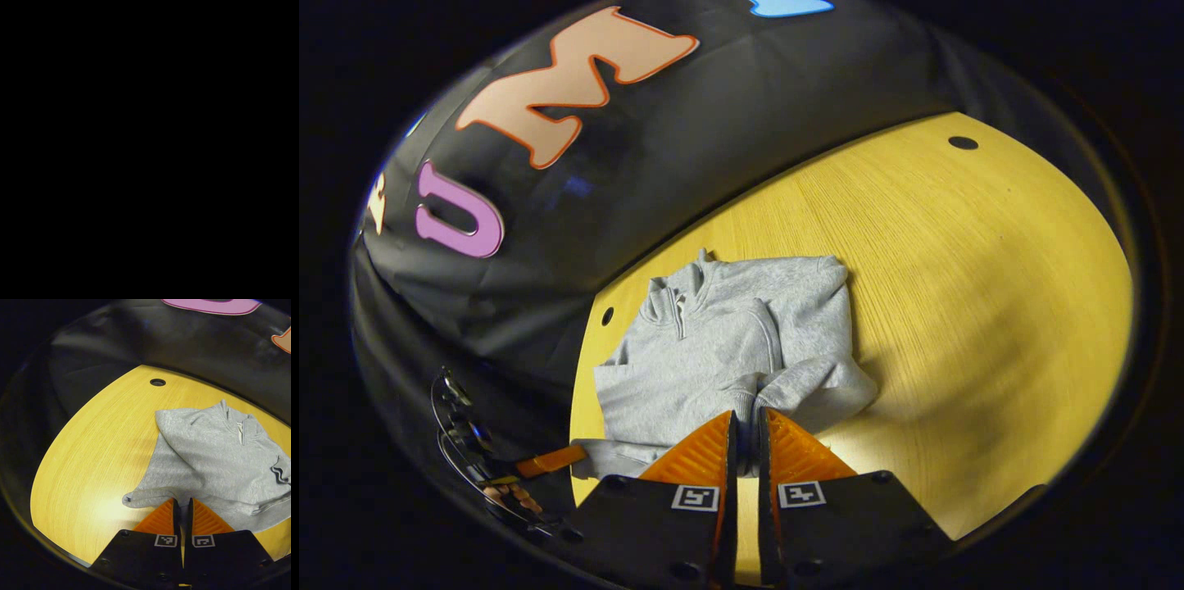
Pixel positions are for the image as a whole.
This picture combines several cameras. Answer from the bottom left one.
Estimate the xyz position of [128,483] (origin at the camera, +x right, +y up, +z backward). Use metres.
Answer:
(-0.035, -0.079, -0.224)

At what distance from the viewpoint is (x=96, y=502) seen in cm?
20.6

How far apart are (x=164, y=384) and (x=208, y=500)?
0.40 metres

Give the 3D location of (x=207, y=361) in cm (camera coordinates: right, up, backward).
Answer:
(16.7, 30.4, -29.6)

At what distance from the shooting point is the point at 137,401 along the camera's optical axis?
0.34 metres

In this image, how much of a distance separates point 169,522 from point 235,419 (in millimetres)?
350

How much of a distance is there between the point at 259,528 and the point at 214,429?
10.78 inches

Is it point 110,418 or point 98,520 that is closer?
point 98,520

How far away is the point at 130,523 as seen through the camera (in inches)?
7.21

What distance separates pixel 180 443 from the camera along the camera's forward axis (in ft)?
0.77

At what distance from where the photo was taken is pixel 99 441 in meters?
0.28

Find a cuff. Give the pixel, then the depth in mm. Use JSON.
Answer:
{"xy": [128, 499], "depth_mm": 201}

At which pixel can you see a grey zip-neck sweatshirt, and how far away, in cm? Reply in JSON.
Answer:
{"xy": [218, 460], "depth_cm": 21.6}

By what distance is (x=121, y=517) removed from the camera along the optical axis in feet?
0.62

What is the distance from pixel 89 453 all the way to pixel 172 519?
0.739ft

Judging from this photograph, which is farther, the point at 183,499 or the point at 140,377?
the point at 140,377

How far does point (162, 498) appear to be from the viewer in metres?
0.18

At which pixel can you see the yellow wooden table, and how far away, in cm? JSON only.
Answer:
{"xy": [96, 469], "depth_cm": 24.0}

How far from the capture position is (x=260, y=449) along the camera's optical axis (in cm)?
23.3

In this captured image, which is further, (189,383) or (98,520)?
(189,383)
